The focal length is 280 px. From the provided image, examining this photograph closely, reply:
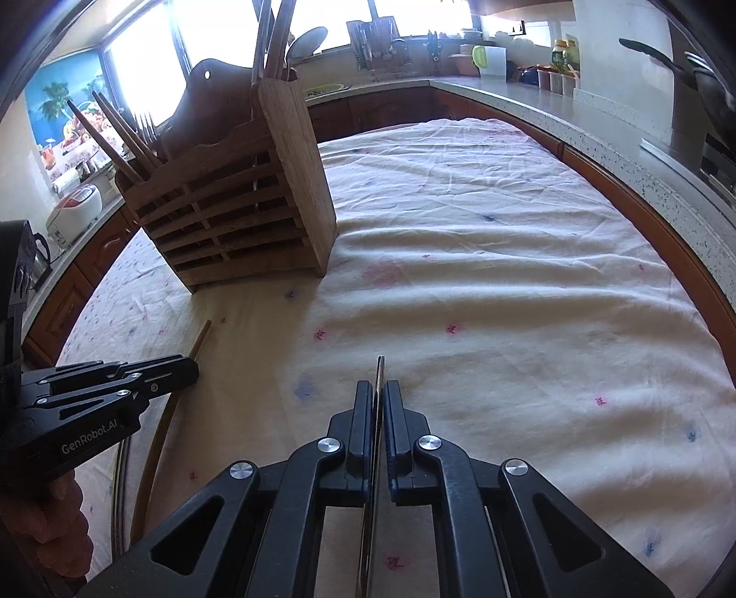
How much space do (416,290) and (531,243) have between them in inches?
3.77

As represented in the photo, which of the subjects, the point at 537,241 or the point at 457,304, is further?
the point at 537,241

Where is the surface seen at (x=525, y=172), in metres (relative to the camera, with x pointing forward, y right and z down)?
(0.253, 0.167, -0.159)

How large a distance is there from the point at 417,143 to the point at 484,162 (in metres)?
0.118

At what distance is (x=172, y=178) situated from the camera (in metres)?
0.134

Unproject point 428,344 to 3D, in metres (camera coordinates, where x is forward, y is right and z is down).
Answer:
(0.145, 0.029, 0.015)

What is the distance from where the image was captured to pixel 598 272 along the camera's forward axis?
0.149m

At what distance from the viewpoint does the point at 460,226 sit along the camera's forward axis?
0.203 m

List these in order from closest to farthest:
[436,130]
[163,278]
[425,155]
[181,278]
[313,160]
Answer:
[313,160]
[181,278]
[163,278]
[425,155]
[436,130]

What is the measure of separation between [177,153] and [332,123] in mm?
1144

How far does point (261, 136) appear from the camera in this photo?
0.392 ft

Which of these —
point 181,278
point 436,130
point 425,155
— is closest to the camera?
point 181,278

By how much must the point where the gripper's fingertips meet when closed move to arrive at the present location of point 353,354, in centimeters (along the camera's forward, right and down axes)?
(2.0, -1.2, -1.6)

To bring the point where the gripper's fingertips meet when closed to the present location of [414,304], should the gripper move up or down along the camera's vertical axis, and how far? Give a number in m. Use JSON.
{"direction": "up", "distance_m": 0.043}

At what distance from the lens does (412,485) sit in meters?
0.064

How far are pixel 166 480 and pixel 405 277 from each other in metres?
0.199

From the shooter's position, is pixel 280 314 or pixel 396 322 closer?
pixel 396 322

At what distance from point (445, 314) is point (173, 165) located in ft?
0.635

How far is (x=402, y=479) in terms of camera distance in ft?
0.218

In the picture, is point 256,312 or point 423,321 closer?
point 423,321

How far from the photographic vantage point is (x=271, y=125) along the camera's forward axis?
117mm

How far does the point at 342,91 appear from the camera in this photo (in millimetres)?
906

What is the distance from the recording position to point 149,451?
11.5cm

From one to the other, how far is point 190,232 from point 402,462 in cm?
20.4

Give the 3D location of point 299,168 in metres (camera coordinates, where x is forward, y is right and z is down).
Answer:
(0.155, -0.046, -0.092)

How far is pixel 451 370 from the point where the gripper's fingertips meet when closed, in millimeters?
38

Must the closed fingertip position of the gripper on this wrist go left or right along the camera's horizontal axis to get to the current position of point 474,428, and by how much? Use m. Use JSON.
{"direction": "right", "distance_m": 0.043}
